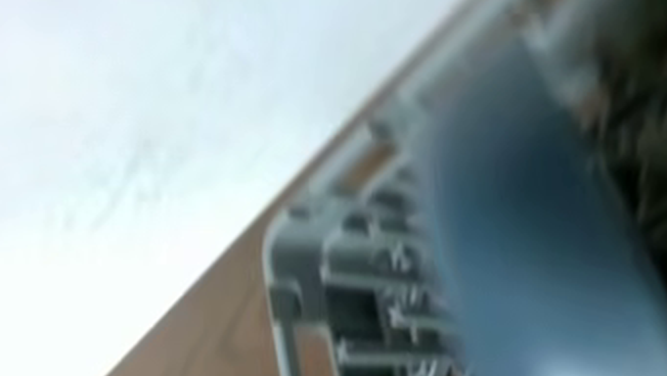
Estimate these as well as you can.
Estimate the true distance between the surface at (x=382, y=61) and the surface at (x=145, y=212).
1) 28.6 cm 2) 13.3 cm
1

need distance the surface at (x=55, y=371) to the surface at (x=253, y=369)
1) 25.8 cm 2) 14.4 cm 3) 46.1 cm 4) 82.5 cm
3

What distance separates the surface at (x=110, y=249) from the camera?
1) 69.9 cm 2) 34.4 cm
1

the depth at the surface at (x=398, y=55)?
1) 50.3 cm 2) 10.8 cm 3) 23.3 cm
1

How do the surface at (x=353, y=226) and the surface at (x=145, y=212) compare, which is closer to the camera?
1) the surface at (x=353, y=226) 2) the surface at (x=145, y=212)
1

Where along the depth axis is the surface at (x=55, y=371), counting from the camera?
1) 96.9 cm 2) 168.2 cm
1

